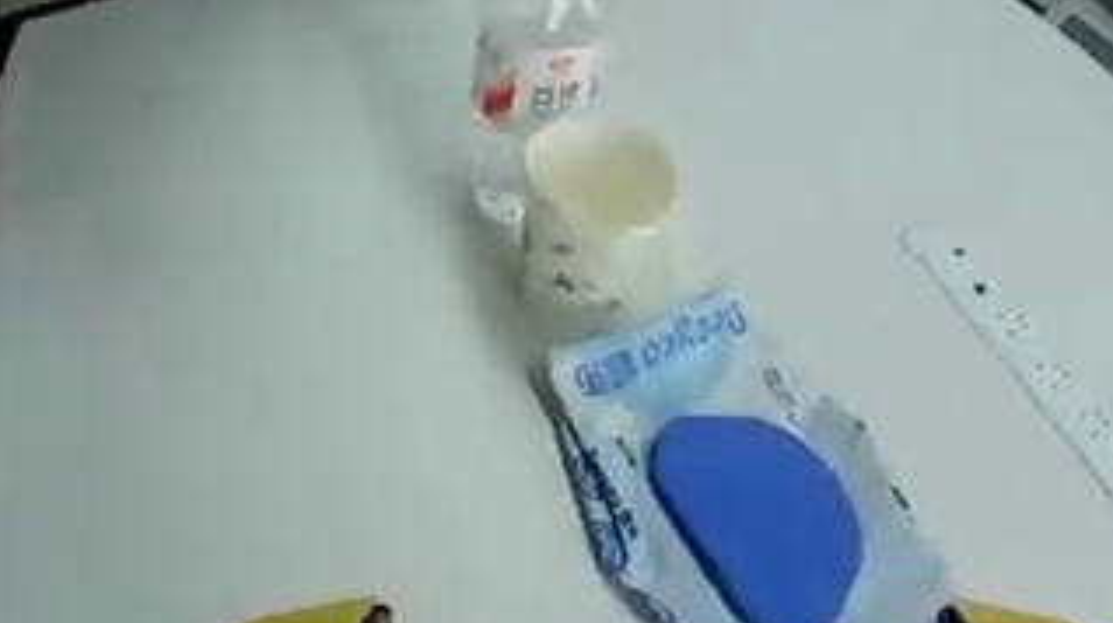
> Depth reading at the cup?
[1] 20.3 cm
[2] 31.2 cm
2
> Width across the cup, please.
[1] 4.2 cm
[2] 6.3 cm
2
> The length of the cup is what?
[1] 1.0 cm
[2] 2.1 cm
[3] 4.4 cm
[4] 9.4 cm
4
